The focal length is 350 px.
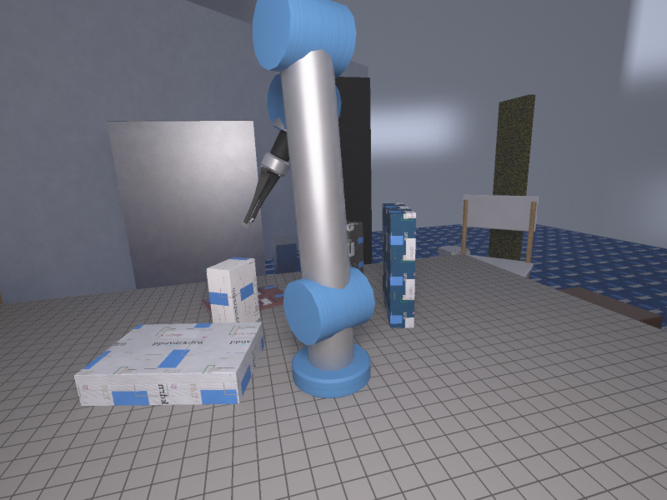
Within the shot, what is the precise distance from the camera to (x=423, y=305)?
3.104 ft

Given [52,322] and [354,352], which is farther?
[52,322]

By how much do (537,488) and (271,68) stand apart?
647 mm

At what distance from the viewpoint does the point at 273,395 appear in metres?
0.596

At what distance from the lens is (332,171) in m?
0.544

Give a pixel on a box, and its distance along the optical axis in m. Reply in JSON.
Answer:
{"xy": [174, 366], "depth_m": 0.588}

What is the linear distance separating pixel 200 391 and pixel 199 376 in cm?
2.8

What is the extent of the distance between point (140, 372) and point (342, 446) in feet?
1.136

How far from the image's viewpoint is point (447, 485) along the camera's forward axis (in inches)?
16.50

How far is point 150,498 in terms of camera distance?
0.416m

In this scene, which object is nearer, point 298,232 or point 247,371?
point 298,232

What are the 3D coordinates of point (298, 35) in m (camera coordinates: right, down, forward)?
(-0.047, -0.293, 0.481)

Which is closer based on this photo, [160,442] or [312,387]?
[160,442]

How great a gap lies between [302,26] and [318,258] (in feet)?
1.079

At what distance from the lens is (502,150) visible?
2.410 metres

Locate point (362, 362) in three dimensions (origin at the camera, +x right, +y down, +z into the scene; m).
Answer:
(0.051, 0.199, 0.620)

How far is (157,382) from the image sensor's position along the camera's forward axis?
1.873ft

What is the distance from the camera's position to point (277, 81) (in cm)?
71.8
